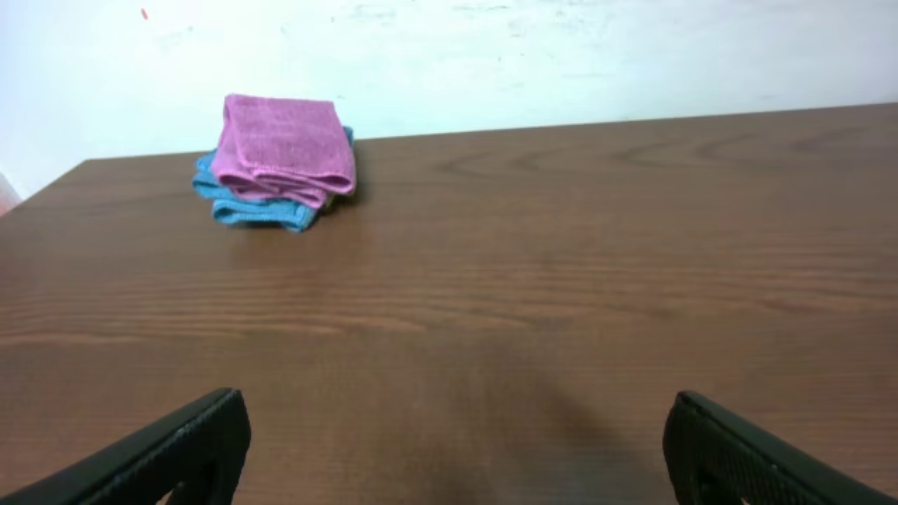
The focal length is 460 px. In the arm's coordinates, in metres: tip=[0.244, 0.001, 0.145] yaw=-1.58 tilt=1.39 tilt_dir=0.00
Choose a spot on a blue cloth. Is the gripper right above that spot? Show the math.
Blue cloth: at (235, 211)
Where the gripper would land: below the image
Error right in the image ≈ -0.218 m
Error up in the image ≈ 0.317 m
Image right, in the arm's axes = (cos(yaw), sin(yaw)) = (cos(-1.58), sin(-1.58)) = (-0.009, -1.000)
Image up, in the arm's axes = (-sin(yaw), cos(yaw)) = (1.000, -0.009)
Move = error right · image right + error up · image up = -0.218 · (-0.009, -1.000) + 0.317 · (1.000, -0.009) = (0.319, 0.215) m
Target = tip + move = (0.244, 0.001) + (0.319, 0.215) = (0.563, 0.216) m
Distance to move = √(0.319² + 0.215²) = 0.385 m
Lined up (within 0.02 m)? 0.385 ≥ 0.02, so no
